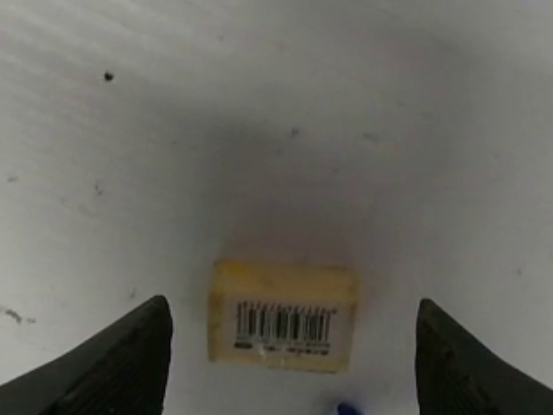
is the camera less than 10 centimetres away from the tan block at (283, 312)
no
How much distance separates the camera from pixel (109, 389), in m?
0.107
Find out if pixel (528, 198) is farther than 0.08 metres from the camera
yes
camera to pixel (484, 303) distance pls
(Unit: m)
0.161
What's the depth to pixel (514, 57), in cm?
13.0
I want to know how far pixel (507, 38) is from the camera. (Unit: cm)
12.9
